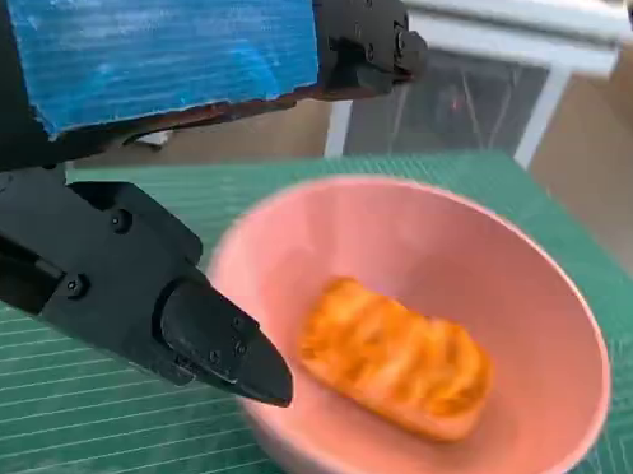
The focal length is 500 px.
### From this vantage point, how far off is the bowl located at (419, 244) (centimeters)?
35.3

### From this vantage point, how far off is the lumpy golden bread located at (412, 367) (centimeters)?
26.4

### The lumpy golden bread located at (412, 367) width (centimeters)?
5.8

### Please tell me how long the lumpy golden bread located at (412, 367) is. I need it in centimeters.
10.5

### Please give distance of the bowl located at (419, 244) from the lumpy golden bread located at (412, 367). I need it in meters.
0.106

